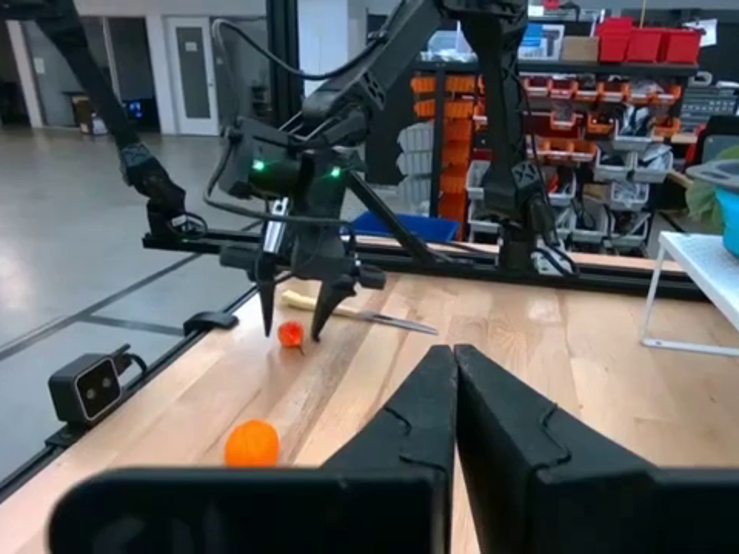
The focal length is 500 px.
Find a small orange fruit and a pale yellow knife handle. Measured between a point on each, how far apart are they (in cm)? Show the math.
Small orange fruit: at (253, 439), depth ≈ 38.0 cm
Pale yellow knife handle: at (294, 299), depth ≈ 66.2 cm
Difference across the image ≈ 10.1 cm
Depth difference = 66.2 - 38.0 = 28.2 cm
Distance = sqrt(difference across the image^2 + depth difference^2) = sqrt(10.1^2 + 28.2^2) = 30.0 cm
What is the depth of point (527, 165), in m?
0.698
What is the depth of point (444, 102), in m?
2.531
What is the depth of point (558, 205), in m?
2.260
